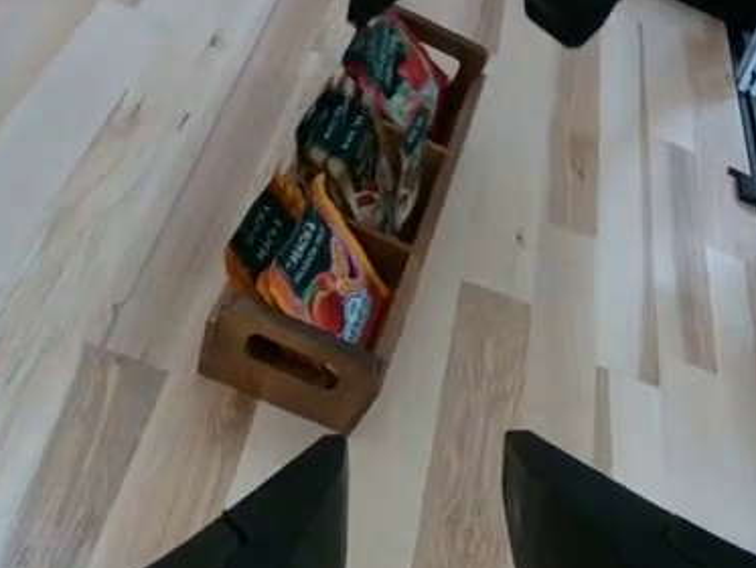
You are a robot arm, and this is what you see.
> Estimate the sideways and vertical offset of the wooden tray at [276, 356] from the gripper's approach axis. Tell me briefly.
It's 2.0 inches left and 1.7 inches down.
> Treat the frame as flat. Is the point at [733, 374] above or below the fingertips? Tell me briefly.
In the frame, the point at [733, 374] is above the fingertips.
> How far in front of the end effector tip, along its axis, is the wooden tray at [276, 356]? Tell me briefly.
That'd be 6.7 inches.
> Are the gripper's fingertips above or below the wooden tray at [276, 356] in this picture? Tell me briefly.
The gripper's fingertips appear below the wooden tray at [276, 356] in the picture.
